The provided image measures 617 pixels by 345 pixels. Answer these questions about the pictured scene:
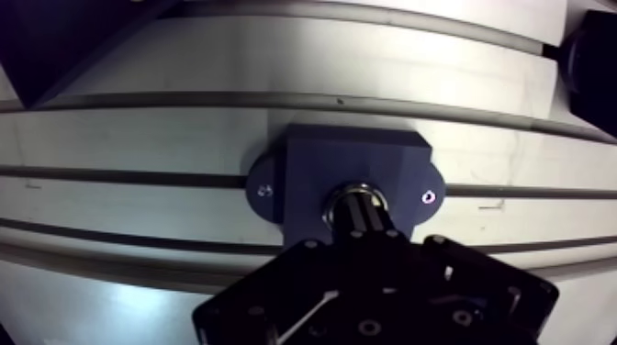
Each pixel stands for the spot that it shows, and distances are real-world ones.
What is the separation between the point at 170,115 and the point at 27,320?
0.924 ft

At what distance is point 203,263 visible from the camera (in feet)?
0.778

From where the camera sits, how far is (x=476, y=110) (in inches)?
7.63

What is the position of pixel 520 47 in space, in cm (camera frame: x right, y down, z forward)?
(14.0, -8.0, 17.6)

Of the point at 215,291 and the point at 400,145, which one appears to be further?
the point at 215,291

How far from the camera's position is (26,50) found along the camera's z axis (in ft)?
0.499

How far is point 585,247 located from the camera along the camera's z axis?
241mm

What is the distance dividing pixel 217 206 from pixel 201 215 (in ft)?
0.041

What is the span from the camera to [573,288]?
0.246 metres

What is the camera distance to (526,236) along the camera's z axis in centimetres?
22.9

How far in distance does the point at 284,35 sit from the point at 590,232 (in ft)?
1.002

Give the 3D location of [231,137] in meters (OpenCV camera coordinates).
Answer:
(-0.035, -0.022, 0.195)

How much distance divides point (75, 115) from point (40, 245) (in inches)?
5.13

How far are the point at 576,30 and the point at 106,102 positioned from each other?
0.301m

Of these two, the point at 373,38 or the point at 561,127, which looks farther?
the point at 561,127

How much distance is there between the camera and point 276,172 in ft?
0.635

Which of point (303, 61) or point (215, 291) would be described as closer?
point (303, 61)

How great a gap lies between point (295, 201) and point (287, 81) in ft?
0.207

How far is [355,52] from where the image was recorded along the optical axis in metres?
0.174

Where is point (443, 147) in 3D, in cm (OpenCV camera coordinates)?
(8.9, -1.7, 19.8)

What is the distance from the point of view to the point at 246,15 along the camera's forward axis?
6.53 inches
